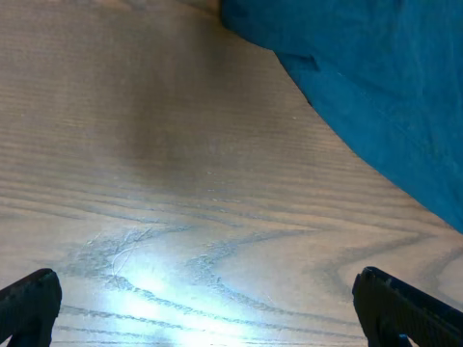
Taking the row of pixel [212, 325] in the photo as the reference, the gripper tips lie above it.
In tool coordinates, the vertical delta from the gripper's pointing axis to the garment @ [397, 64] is 0.037 m up.
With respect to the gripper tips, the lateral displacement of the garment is 0.177 m to the right.
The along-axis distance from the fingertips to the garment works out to 0.236 m.
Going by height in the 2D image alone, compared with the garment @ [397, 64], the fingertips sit lower.
